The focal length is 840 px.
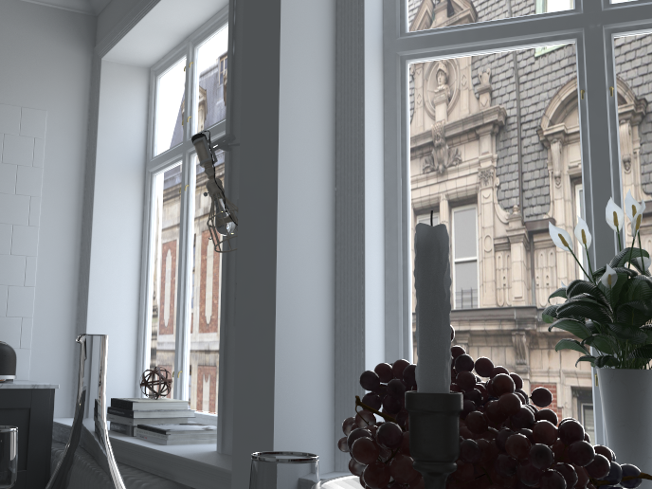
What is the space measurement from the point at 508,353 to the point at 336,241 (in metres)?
0.65

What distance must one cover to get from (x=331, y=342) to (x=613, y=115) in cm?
114

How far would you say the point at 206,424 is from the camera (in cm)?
389

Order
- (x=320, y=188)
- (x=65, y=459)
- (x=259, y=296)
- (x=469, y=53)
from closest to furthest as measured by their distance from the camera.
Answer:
(x=65, y=459) < (x=259, y=296) < (x=320, y=188) < (x=469, y=53)

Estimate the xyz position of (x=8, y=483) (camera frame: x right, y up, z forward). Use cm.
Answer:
(-47, -36, 124)

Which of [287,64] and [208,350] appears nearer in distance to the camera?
[287,64]

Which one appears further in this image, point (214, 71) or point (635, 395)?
point (214, 71)

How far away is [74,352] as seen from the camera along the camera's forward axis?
4.61 meters

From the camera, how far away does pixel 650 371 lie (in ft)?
7.41

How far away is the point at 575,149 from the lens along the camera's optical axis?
273 centimetres

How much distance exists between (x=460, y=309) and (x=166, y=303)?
215 centimetres

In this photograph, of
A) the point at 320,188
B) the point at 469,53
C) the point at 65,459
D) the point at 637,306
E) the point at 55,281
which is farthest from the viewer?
the point at 55,281

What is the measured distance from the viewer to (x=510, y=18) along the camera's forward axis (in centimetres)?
284

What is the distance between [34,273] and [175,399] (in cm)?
128

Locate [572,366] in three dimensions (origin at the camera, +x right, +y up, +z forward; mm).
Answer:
(757, -373, 2652)

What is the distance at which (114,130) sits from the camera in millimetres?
4775

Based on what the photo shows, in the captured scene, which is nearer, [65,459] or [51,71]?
[65,459]

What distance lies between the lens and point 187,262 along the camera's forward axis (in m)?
4.26

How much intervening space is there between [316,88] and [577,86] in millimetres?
852

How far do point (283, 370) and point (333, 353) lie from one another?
0.30 m

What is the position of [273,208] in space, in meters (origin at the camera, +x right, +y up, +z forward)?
(-0.15, 0.10, 2.36)

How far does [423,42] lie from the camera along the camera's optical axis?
9.57ft

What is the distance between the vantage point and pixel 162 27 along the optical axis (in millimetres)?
4331
